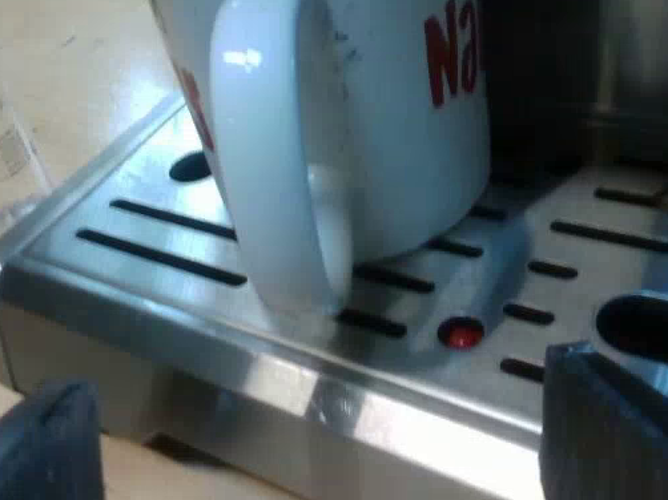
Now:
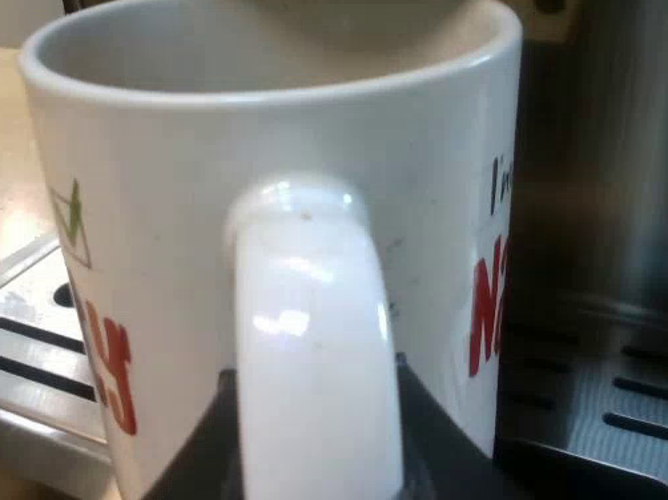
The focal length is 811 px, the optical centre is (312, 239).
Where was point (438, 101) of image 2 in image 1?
out of view
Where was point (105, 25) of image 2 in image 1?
out of view
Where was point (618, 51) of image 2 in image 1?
out of view
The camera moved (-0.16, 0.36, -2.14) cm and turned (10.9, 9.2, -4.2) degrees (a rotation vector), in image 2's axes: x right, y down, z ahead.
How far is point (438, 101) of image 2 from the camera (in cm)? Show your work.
In image 1: out of view, so can't triangulate
Depth by eye ≈ 12.0 cm
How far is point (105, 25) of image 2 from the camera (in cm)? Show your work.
In image 1: out of view, so can't triangulate
Depth by eye ≈ 16.1 cm
